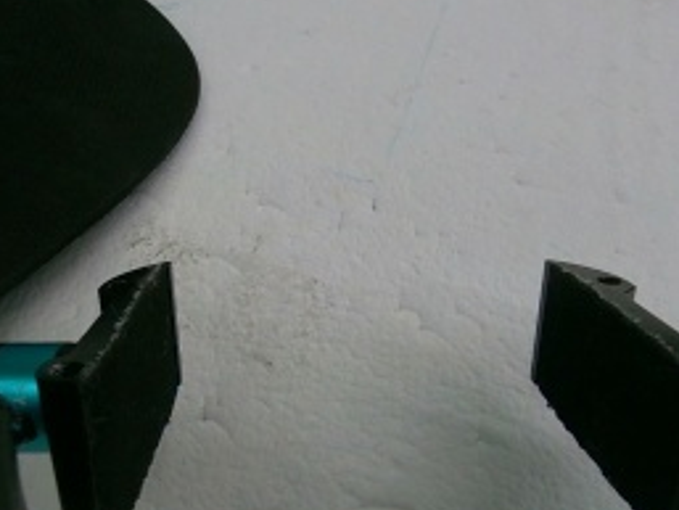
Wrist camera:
| line length the point at (128, 62) to the point at (88, 56) (m) | 0.011 |
| larger camera distance the point at (437, 75) or the point at (270, 469) | point at (437, 75) |
| the point at (128, 62) depth from viewpoint (m) | 0.166 |
| the point at (210, 25) distance from viewpoint (m) | 0.189 |
| depth reading for the point at (88, 56) (m) | 0.163 |
| lens-to-point at (495, 75) distance (m) | 0.178 |
